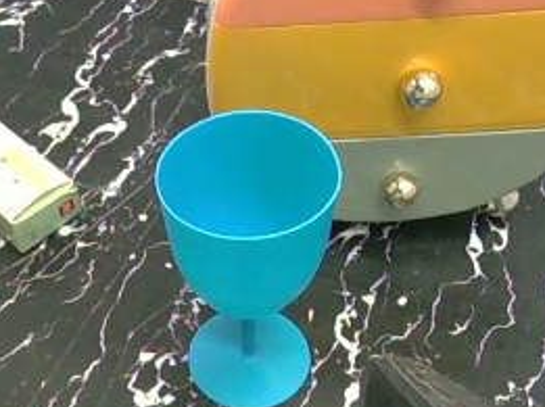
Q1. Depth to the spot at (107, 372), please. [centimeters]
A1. 49.6 cm.

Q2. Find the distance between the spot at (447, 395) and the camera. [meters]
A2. 0.121 m.

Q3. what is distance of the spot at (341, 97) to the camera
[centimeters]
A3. 47.6 cm.

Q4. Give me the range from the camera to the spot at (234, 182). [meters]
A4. 0.428 m.

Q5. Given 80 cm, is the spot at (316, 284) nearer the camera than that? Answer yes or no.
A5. Yes.

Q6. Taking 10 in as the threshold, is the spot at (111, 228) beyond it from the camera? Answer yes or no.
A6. Yes.

